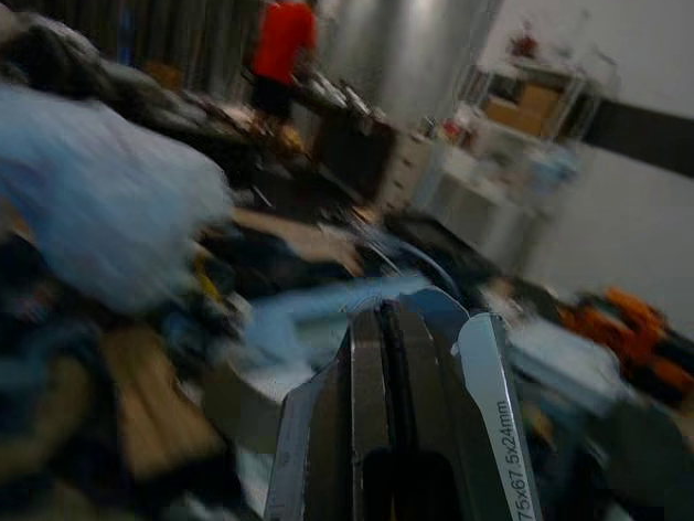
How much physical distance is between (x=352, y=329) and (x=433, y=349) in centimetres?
1.6

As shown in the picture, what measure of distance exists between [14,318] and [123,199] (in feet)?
0.326

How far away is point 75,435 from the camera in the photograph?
266 mm

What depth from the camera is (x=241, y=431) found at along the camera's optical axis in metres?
0.274

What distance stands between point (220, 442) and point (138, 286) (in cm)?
12.3

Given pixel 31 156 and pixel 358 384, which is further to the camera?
pixel 31 156

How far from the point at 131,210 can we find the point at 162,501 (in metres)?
0.183

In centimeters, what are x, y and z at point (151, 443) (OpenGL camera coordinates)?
(-11.0, -10.3, -25.2)

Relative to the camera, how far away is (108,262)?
29.9 cm

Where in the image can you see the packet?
(491, 407)

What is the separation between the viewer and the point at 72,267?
0.299 meters

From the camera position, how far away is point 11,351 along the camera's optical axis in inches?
10.52

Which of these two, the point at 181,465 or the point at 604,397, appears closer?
the point at 181,465

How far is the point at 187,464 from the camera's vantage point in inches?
9.71

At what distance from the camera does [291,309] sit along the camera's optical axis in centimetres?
37.3

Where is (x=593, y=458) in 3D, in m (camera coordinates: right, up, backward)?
(0.210, -0.169, -0.383)

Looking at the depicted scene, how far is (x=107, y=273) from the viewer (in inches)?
11.86

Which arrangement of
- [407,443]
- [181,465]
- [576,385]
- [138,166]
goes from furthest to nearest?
[576,385] > [138,166] > [181,465] > [407,443]
